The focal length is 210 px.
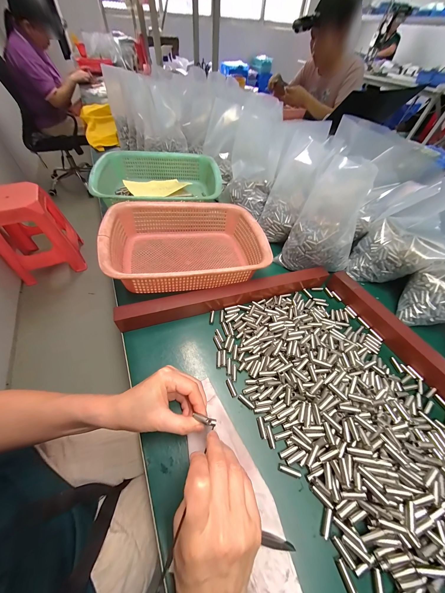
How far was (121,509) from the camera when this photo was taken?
33.2cm

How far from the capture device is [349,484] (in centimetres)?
22.6

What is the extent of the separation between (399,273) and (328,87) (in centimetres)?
121.1

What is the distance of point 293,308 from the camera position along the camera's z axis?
37.4 centimetres

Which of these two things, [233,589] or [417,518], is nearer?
[233,589]

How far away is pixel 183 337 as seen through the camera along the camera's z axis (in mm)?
341

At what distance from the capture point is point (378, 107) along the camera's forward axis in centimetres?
69.1

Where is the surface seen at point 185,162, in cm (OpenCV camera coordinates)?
(-10.4, -38.1, 58.3)

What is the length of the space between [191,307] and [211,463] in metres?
0.215

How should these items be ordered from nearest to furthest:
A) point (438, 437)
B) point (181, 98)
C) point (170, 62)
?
1. point (438, 437)
2. point (181, 98)
3. point (170, 62)

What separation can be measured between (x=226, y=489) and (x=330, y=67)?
5.314 feet

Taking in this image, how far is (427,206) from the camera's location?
35.9 cm

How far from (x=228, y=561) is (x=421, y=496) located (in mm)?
223

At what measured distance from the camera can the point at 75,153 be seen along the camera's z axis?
1696 millimetres

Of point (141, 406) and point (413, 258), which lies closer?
point (141, 406)

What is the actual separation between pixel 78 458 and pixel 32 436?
0.127 meters

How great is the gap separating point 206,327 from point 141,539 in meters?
0.335

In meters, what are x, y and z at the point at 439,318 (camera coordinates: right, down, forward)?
(0.379, 0.038, 0.359)

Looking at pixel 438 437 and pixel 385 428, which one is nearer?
pixel 385 428

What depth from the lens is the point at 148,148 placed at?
577mm

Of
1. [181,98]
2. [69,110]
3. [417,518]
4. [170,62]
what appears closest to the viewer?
[417,518]

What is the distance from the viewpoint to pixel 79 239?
4.952 feet

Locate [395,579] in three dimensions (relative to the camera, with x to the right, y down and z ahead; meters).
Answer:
(0.164, 0.268, 0.195)
